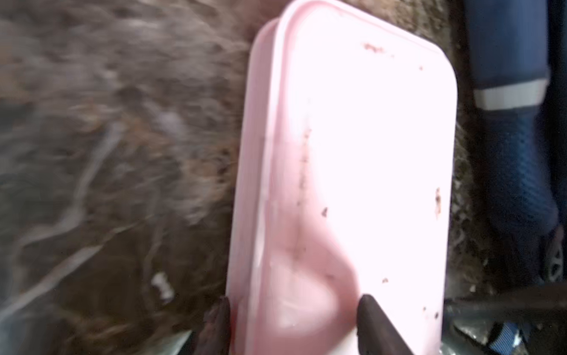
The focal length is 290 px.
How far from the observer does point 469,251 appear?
184 mm

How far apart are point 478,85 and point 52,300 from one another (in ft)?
0.649

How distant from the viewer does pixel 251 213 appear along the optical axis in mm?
93

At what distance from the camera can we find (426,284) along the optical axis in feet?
0.394

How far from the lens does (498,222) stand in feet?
0.556

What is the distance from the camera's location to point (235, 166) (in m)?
0.105

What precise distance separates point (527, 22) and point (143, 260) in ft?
0.615

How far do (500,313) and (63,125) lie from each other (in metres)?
0.197

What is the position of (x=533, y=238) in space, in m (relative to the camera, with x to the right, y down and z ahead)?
(0.141, 0.032, 0.162)

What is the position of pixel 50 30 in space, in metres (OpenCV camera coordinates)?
(-0.064, -0.038, 0.077)

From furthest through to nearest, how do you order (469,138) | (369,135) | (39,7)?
(469,138) → (369,135) → (39,7)

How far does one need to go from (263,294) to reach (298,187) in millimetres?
32

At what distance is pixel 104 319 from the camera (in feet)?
0.298

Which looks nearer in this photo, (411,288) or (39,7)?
(39,7)

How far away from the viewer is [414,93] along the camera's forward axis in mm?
113

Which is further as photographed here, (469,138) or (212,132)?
(469,138)

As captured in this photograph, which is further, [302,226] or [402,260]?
[402,260]

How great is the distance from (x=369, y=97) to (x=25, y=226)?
0.110m

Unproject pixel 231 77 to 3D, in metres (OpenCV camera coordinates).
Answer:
(-0.019, -0.034, 0.102)

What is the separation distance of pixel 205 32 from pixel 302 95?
40 mm

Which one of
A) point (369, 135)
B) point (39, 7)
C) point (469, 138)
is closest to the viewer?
point (39, 7)

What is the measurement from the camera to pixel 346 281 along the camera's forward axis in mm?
104

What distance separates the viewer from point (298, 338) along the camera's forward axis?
97 mm
